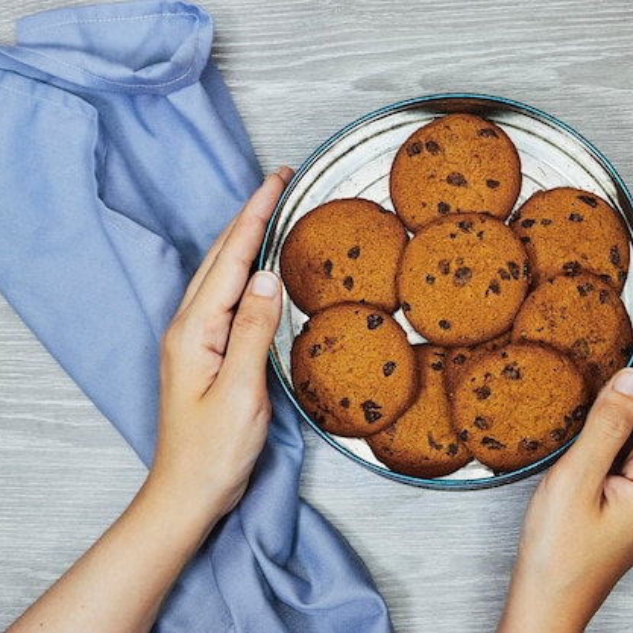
Input: please estimate depth for the metal tin seen at x=371, y=181
I need it in cm. Roughly is fine.
Output: That's 66 centimetres.
Input: Taking 30 centimetres as the threshold, is the spot at x=321, y=15 beyond it from the camera? Yes or no?
Output: Yes
Input: how far is it the metal tin seen at x=371, y=181 to the stack of cookies seen at x=460, y=305
I need it in cm. Roughly is fine.
Output: Looks like 10 centimetres.
